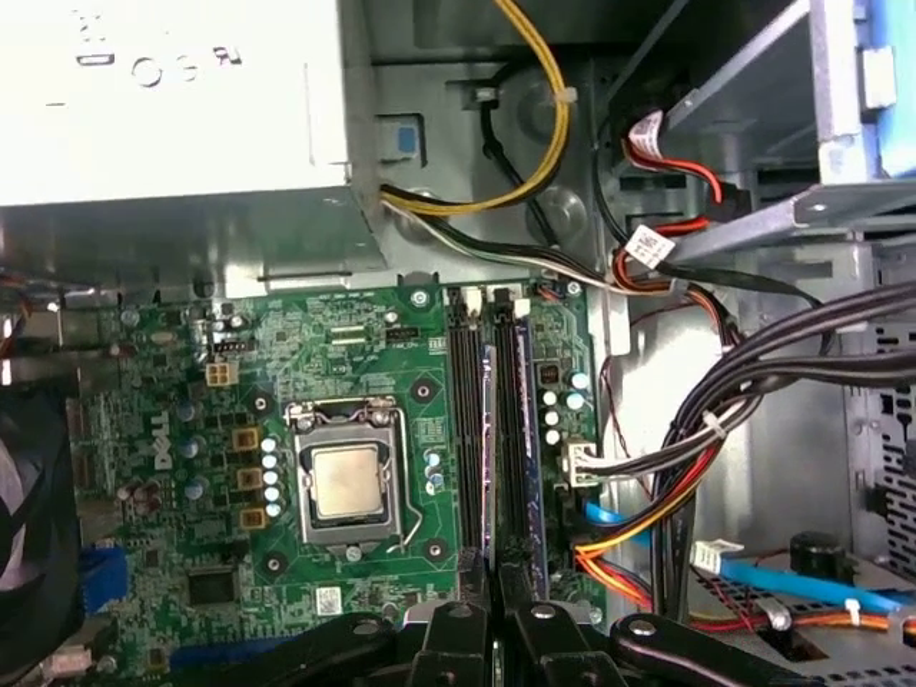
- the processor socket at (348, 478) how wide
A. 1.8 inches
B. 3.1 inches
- A.
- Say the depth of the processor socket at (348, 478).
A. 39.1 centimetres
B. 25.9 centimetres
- B.
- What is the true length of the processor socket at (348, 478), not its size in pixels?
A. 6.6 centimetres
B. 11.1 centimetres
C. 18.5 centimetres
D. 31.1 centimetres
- A.
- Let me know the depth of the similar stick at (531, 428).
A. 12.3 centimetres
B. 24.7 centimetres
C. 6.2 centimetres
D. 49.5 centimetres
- B.
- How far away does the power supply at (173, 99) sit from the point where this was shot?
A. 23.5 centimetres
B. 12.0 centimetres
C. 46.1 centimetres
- B.
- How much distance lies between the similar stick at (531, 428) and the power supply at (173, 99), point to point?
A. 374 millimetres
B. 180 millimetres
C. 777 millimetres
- B.
